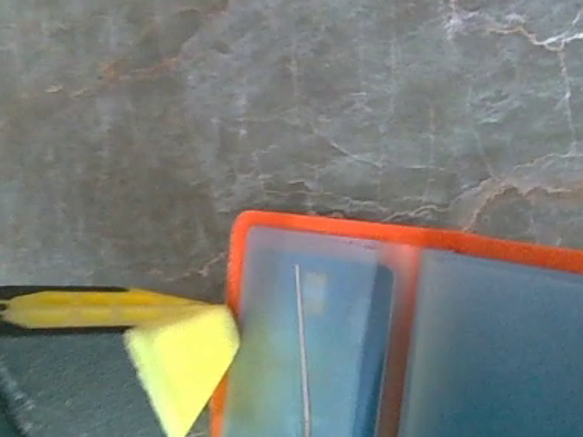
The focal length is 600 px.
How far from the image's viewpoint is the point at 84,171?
0.832ft

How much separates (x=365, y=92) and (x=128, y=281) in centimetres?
12.1

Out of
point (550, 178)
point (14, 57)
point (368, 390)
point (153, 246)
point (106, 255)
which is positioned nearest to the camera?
point (550, 178)

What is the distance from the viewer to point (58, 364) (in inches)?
5.76

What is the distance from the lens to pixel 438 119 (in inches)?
5.77

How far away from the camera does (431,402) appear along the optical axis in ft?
0.425

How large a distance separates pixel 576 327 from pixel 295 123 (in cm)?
10.0

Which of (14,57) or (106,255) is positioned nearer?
(106,255)

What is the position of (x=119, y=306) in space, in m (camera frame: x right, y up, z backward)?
(-0.050, -0.026, -0.175)

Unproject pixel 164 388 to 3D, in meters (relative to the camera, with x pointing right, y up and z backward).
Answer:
(-0.033, -0.045, -0.154)

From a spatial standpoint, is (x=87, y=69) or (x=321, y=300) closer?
(x=321, y=300)

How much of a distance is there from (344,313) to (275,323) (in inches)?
1.00

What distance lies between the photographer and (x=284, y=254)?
0.173m

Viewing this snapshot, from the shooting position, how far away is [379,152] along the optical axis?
15.7 centimetres

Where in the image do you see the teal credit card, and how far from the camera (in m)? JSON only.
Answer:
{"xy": [304, 369], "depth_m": 0.163}

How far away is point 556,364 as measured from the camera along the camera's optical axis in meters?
0.106

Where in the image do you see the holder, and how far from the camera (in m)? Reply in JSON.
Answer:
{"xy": [519, 398], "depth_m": 0.111}

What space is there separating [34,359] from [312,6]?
121mm

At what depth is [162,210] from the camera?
21.7cm
